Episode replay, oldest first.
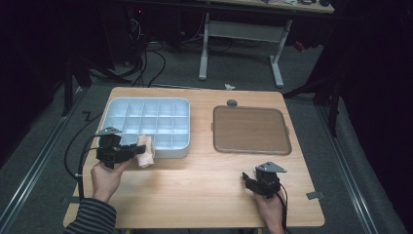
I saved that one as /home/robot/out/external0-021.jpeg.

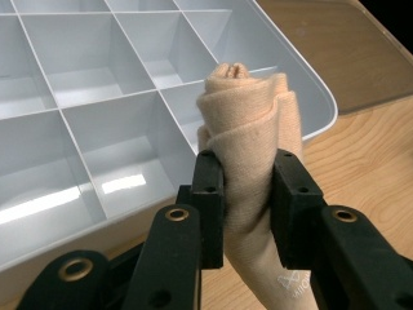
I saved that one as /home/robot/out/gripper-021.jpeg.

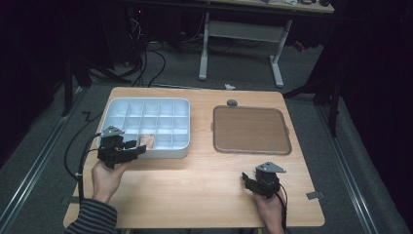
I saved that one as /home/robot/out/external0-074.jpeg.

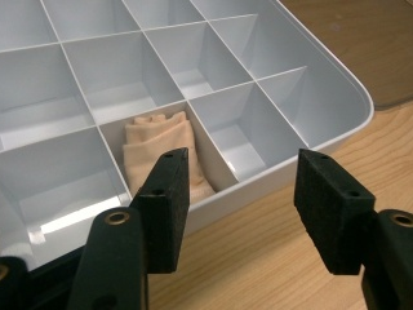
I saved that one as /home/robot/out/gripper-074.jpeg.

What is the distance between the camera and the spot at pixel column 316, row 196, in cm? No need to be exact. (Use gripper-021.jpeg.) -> 7 centimetres.
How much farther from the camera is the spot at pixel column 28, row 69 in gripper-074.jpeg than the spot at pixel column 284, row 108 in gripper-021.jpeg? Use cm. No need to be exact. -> 11 centimetres.
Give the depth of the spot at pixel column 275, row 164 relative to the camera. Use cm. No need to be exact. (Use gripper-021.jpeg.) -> 9 centimetres.
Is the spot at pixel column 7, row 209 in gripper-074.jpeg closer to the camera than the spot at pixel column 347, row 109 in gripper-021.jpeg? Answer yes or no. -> Yes.
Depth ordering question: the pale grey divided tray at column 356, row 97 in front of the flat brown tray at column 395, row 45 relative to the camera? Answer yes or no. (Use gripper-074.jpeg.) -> Yes.
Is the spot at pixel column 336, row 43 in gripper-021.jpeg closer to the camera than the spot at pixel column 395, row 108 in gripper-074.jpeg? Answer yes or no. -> No.
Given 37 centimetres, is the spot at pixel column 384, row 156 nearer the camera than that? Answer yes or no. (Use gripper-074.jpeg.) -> Yes.
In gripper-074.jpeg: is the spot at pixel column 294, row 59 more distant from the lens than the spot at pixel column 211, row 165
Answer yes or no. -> Yes.
